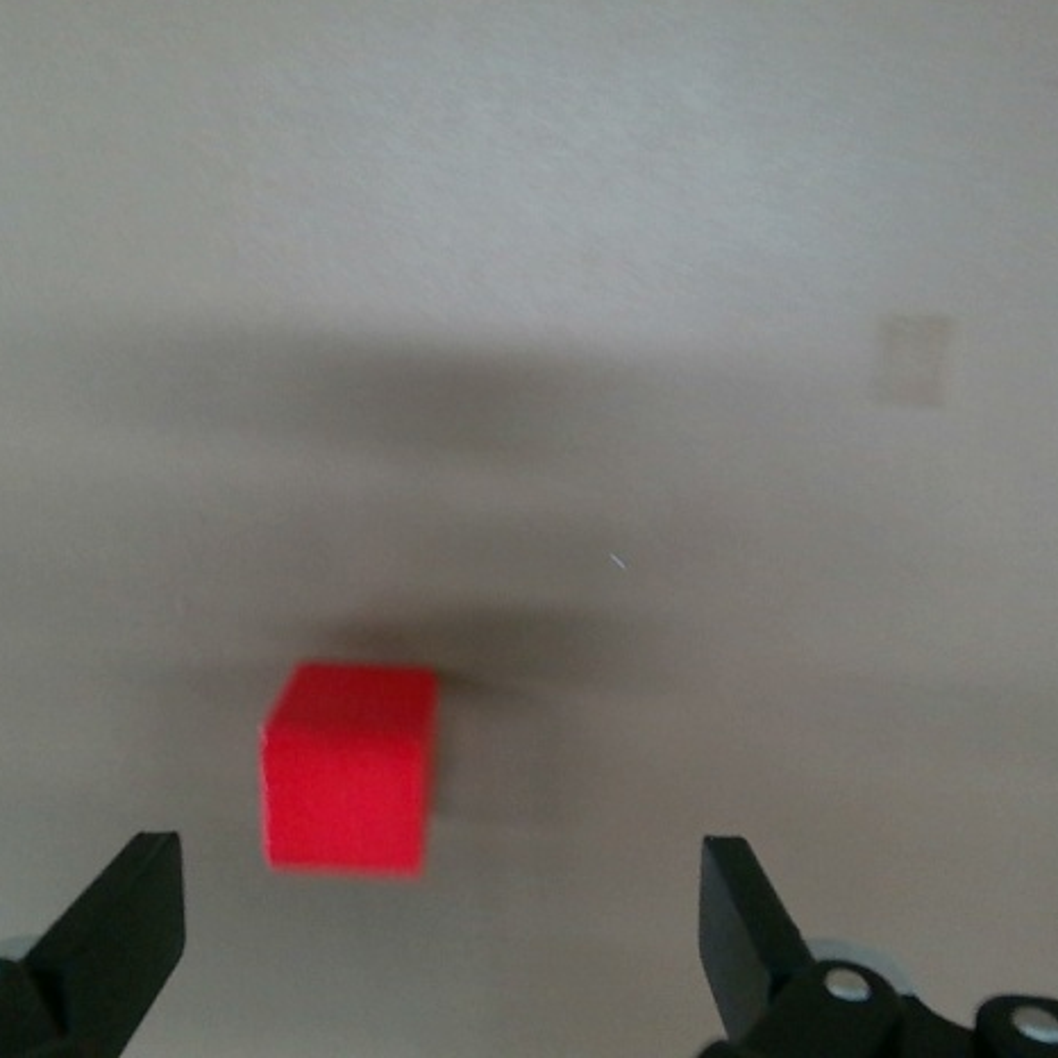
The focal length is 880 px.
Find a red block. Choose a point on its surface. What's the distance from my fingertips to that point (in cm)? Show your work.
Where the fingertips would meet: pixel (444, 855), depth: about 16.4 cm
Red block: pixel (348, 727), depth: about 27.1 cm
Ahead = object depth - fingertip depth = 27.1 - 16.4 = 10.7 cm
Right of the fingertips: about -3.6 cm
Down from the fingertips: about 0.1 cm
Straight-line distance = sqrt(ahead^2 + right^2 + down^2) = sqrt(10.7^2 + (-3.6)^2 + 0.1^2) = 11.3 cm
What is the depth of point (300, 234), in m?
0.273
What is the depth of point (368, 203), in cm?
27.0
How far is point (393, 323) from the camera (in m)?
0.280
